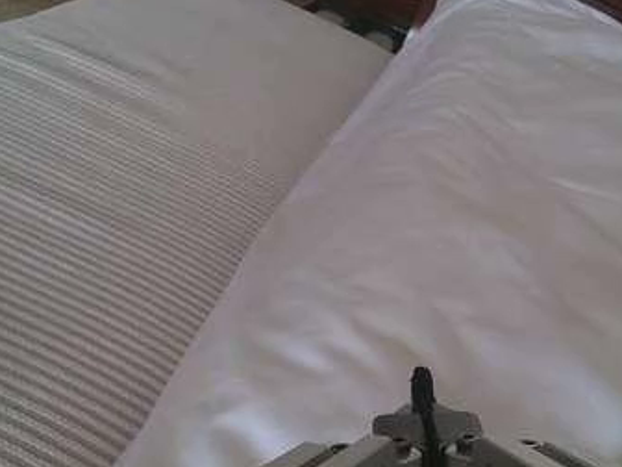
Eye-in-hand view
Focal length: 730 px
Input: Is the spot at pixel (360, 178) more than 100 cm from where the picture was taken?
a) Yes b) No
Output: b
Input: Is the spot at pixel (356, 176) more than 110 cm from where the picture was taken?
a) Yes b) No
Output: b
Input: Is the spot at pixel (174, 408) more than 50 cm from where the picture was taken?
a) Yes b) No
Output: b
